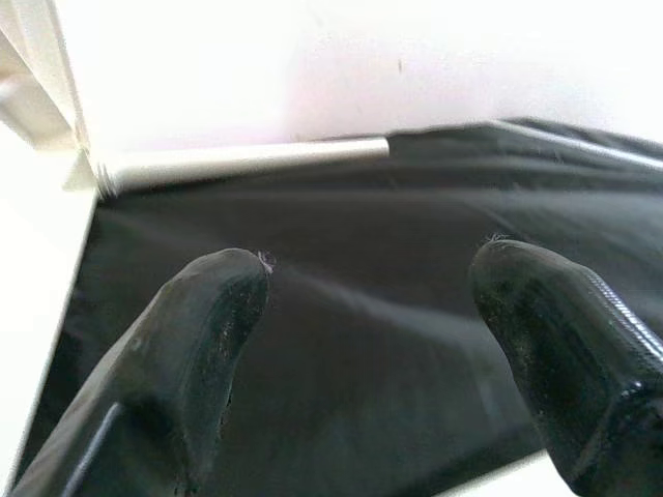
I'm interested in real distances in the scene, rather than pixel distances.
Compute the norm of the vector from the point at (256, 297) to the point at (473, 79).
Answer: Just about 81.5 cm.
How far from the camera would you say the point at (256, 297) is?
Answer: The depth is 9.1 cm.
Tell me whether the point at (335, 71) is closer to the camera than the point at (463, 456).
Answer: no
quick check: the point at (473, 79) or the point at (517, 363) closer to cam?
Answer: It's the point at (517, 363).
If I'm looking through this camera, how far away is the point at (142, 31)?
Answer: Somewhere near 52.8 cm.
